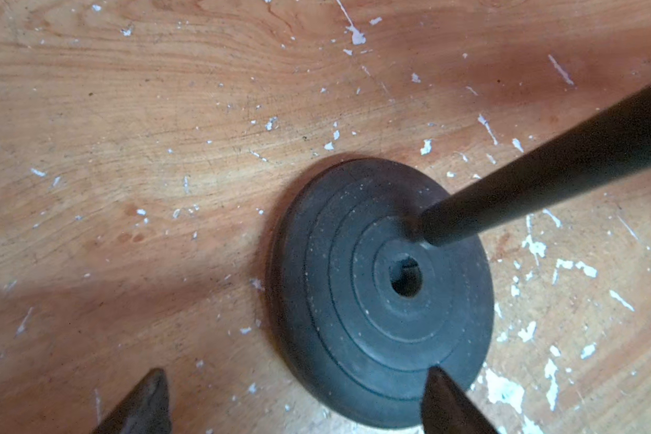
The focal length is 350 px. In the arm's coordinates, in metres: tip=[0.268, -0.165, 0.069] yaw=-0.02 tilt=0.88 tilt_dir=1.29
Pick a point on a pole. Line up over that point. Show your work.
Pole: at (603, 148)
Going straight down, the gripper lands at: (255, 367)
Error right in the image ≈ 0.058 m
Error up in the image ≈ 0.049 m
Image right, in the arm's axes = (cos(yaw), sin(yaw)) = (cos(-0.02), sin(-0.02)) = (1.000, -0.020)
Image up, in the arm's axes = (-sin(yaw), cos(yaw)) = (0.020, 1.000)
Move = error right · image right + error up · image up = 0.058 · (1.000, -0.020) + 0.049 · (0.020, 1.000) = (0.059, 0.048) m
Goal = tip + move = (0.268, -0.165) + (0.059, 0.048) = (0.327, -0.117) m
Distance to move = √(0.059² + 0.048²) = 0.076 m
Lined up before the move (within 0.02 m)? 0.076 ≥ 0.02, so no
